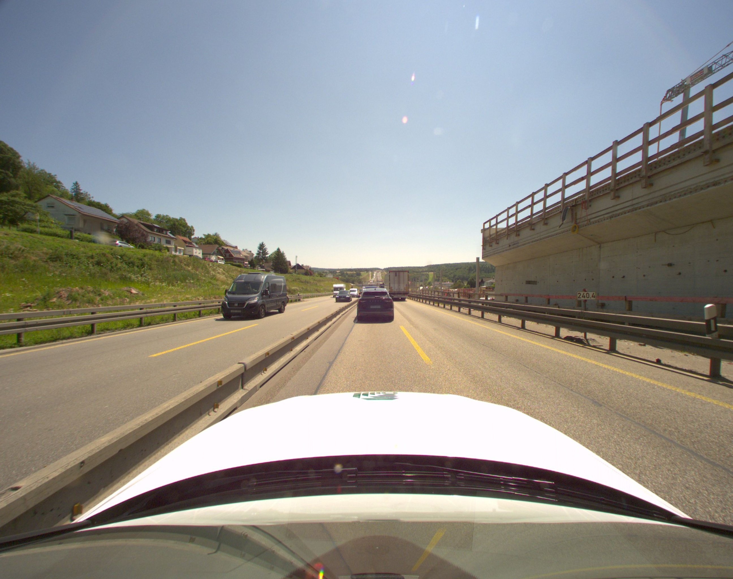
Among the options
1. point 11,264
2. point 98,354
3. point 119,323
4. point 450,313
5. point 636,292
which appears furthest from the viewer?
point 11,264

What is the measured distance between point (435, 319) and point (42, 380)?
495 inches

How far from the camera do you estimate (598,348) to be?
685cm

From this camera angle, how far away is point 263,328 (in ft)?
36.0

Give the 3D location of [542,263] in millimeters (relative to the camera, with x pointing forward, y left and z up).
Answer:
(15807, -9842, 1384)

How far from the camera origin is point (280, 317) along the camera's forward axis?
49.8 ft

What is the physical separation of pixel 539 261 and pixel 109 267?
4239 centimetres

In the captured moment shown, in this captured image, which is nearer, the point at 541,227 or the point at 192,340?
the point at 192,340

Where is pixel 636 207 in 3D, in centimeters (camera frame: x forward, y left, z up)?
(898, -867, 261)

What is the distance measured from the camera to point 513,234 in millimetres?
16982

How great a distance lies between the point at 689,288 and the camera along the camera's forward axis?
8.42 meters

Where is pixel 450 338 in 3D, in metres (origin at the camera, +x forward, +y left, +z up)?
(8.42, -2.40, -1.54)

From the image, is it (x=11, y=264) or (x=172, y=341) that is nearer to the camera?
(x=172, y=341)

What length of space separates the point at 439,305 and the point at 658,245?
1667 centimetres

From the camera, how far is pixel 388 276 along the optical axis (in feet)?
119

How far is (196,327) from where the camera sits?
11.5m

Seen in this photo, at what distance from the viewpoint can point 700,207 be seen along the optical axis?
7.66 meters

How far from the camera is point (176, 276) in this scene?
124 ft

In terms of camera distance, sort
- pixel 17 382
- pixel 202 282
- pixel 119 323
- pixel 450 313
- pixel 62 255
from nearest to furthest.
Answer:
1. pixel 17 382
2. pixel 119 323
3. pixel 450 313
4. pixel 62 255
5. pixel 202 282

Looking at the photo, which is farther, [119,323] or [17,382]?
[119,323]

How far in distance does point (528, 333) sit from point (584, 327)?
2.19 m

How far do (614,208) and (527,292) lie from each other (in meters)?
8.31

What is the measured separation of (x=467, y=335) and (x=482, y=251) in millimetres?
14768
